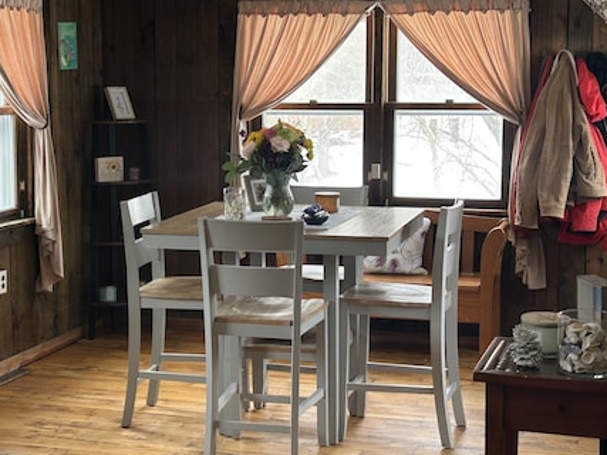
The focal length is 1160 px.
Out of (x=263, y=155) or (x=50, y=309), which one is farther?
(x=50, y=309)

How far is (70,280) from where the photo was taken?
6.64 metres

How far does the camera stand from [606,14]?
347 cm

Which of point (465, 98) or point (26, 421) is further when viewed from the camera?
point (465, 98)

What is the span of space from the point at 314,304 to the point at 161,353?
92 cm

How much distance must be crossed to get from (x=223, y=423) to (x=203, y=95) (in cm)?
268

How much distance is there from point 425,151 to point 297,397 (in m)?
2.47

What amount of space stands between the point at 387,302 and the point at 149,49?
2677mm

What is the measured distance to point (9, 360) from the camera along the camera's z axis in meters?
6.00

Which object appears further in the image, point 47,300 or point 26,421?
point 47,300

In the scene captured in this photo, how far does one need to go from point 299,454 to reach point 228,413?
1.28ft

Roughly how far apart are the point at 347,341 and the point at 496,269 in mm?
1435

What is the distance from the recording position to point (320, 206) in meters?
5.14

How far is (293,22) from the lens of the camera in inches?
260

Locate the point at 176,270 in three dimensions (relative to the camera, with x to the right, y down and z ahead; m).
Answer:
(-0.76, 0.26, 7.02)

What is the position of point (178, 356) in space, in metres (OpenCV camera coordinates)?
(-0.56, 0.58, 5.21)

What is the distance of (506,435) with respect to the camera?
2.89 m

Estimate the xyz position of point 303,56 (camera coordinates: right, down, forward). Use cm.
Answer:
(0, -97, 659)

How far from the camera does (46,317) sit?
639 cm

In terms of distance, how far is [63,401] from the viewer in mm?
5492

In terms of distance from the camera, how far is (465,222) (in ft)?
21.1
